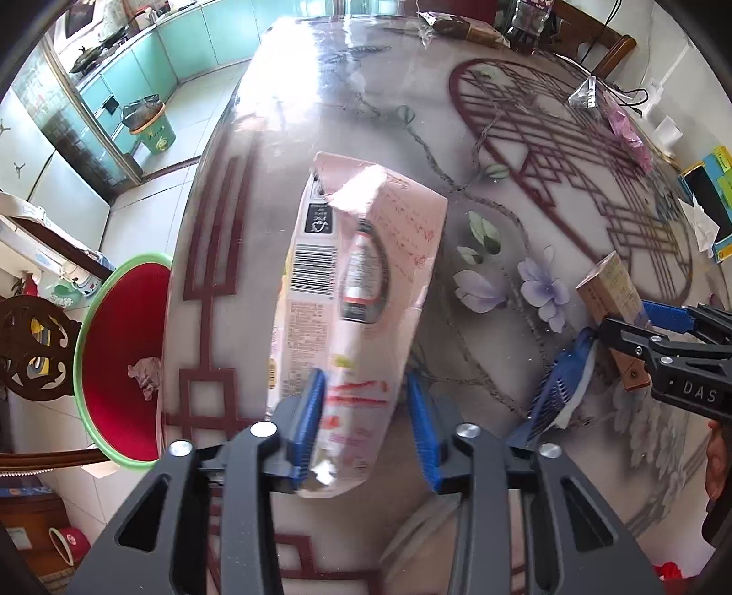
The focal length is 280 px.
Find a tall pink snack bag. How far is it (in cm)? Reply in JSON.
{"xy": [362, 293], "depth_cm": 10.6}
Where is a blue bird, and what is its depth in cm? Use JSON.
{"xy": [563, 389], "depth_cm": 14.1}
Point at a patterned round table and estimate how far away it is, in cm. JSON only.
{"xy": [366, 105], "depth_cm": 20.7}
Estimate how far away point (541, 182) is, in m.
0.188
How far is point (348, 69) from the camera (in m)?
0.232
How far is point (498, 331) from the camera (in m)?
0.151
